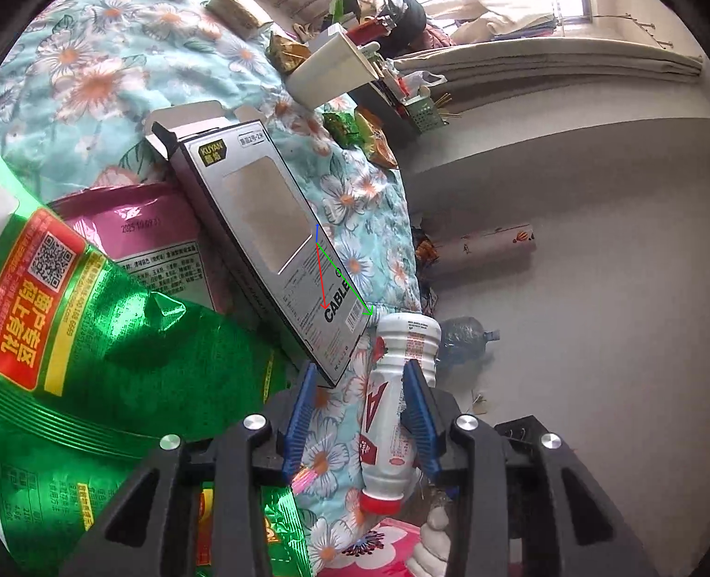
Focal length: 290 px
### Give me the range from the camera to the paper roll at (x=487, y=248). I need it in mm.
1446

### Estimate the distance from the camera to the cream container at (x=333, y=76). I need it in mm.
233

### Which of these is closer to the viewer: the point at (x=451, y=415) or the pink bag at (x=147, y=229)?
point at (x=451, y=415)

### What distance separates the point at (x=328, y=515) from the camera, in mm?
183

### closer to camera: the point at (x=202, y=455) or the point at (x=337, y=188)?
point at (x=202, y=455)

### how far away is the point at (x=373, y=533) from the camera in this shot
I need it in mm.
552

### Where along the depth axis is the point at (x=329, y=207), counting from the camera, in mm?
272

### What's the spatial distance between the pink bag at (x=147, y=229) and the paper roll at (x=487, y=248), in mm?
1582

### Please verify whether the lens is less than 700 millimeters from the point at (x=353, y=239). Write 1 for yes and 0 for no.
1

